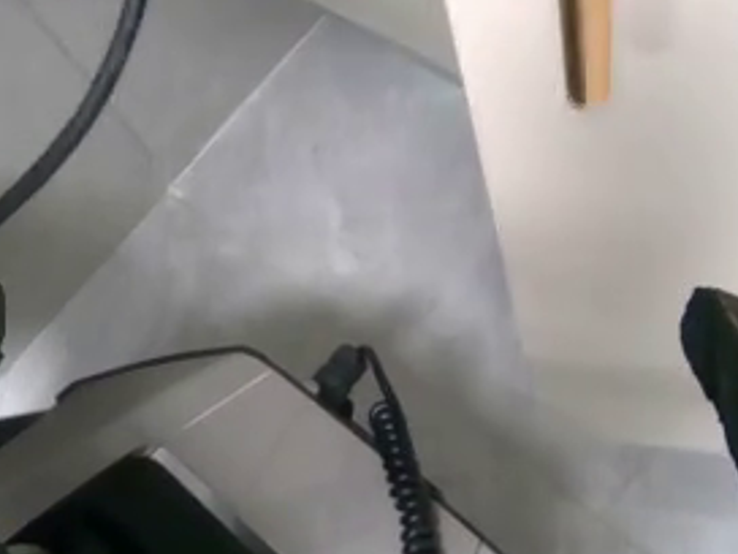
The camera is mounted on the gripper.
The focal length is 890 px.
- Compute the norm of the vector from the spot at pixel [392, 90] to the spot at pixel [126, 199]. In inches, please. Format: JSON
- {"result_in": 12.8}
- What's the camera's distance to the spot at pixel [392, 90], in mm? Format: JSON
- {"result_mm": 916}
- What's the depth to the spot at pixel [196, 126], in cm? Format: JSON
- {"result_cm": 96.4}
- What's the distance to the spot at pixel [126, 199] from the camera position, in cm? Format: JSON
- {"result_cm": 99.7}
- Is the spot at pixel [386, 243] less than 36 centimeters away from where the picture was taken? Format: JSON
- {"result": false}
